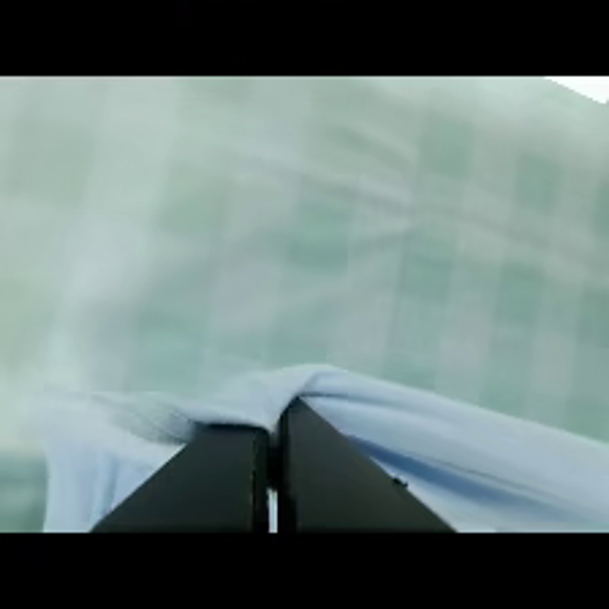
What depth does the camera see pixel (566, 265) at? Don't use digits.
Forty-five centimetres.
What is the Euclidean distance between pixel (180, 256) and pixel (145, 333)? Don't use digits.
Five centimetres.
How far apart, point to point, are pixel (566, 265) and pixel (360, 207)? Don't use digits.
Sixteen centimetres.
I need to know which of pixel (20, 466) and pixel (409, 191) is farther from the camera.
Pixel (409, 191).
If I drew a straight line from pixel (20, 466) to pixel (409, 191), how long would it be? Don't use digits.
Twenty-seven centimetres.
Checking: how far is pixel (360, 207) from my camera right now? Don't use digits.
Thirty-nine centimetres.
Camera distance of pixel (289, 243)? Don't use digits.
Thirty-eight centimetres.
